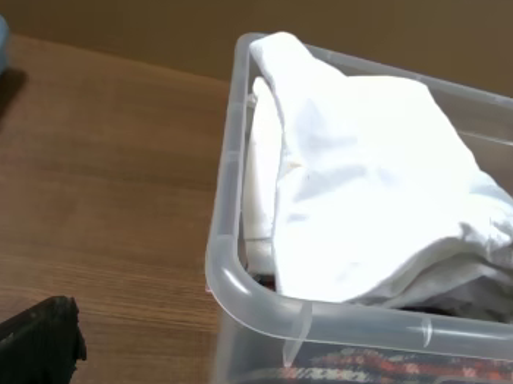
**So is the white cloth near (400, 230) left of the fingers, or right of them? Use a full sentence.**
To center on the white cloth near (400, 230), the arm must translate right.

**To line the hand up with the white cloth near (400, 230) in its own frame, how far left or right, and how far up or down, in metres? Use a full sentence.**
Aligning the claw with the white cloth near (400, 230) in the tool frame takes 0.040 metres right and 0.054 metres down.

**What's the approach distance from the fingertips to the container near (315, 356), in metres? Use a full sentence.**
Looking down the gripper's axis, the fingertips are behind the container near (315, 356) by 0.046 metres.

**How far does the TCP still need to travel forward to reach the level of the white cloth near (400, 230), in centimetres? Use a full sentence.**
For the fingertips to be even with the white cloth near (400, 230), the arm must advance 10.6 centimetres.

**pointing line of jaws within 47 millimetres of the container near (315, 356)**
No

